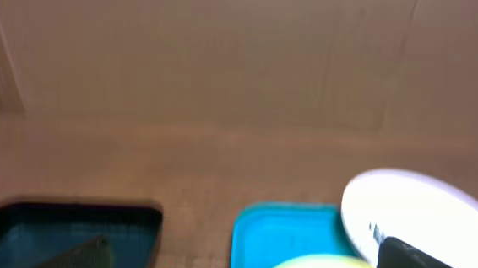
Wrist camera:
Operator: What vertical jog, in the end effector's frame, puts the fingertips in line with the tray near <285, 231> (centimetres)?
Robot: down 16.9 centimetres
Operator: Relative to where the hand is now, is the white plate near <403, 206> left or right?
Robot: right
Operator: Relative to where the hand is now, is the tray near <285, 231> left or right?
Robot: right
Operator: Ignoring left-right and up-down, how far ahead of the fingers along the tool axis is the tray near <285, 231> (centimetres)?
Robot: 19.6 centimetres
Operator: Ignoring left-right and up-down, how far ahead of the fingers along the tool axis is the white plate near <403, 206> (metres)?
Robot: 0.232 metres
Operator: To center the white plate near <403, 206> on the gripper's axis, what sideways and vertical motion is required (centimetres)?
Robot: right 21.5 centimetres and down 15.7 centimetres
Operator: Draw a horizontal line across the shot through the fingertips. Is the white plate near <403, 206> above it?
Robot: yes
